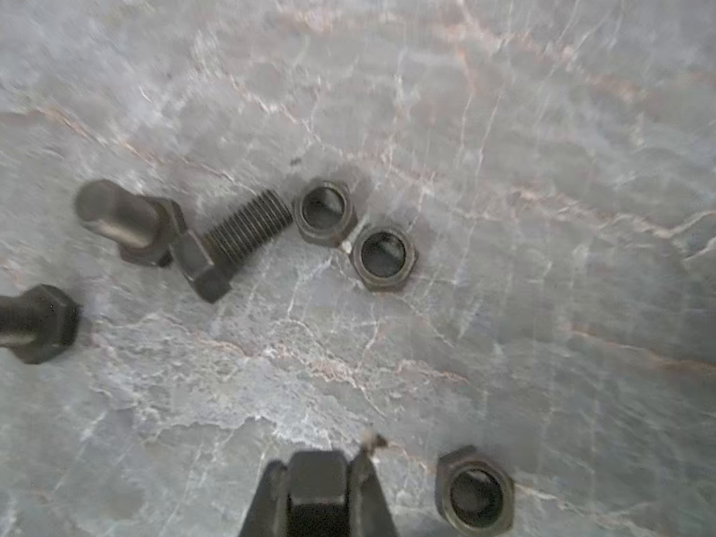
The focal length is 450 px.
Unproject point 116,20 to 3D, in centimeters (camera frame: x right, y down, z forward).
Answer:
(-10.9, -10.4, 18.4)

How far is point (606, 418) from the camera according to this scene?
0.15 m

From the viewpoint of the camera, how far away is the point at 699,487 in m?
0.15

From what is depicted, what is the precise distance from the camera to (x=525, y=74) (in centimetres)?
17.0

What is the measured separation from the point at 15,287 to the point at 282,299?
10.9cm

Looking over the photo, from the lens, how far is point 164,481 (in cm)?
15.3

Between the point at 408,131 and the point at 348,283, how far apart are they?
5.8 cm

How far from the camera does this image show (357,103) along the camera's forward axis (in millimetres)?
172

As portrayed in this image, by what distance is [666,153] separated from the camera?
163 millimetres

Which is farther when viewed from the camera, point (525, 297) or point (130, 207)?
point (525, 297)

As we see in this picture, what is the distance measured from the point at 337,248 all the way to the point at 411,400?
5.4 centimetres

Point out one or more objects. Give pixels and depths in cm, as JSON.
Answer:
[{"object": "black hex nut", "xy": [318, 500], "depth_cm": 8.1}]

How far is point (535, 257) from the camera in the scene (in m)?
0.16

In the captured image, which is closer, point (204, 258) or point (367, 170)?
point (204, 258)

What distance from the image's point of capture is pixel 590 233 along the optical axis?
0.525 ft

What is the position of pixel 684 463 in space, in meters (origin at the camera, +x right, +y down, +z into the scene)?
(0.096, 0.054, 0.148)

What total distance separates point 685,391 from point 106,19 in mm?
257

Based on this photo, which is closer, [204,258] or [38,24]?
[204,258]
